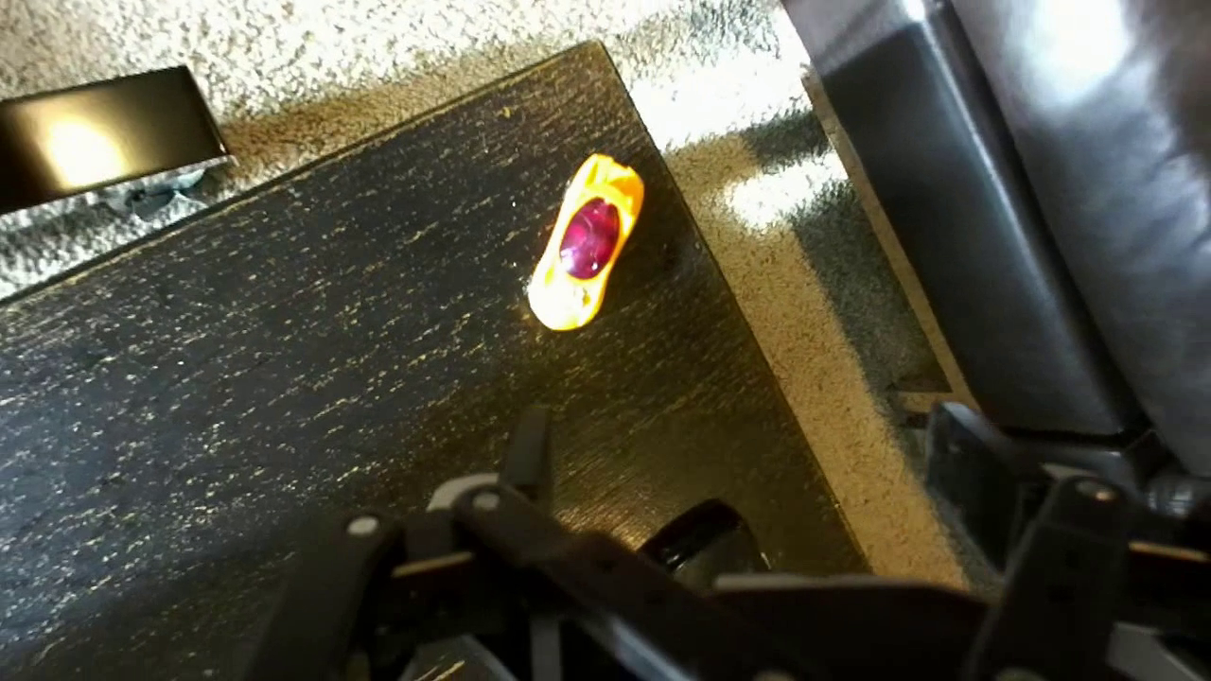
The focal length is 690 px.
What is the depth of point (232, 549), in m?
0.253
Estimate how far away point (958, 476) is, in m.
0.145
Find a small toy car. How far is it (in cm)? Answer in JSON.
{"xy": [603, 197], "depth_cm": 28.3}
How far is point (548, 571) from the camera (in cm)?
9.0
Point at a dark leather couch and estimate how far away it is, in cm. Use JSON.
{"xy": [1024, 105], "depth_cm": 52.3}
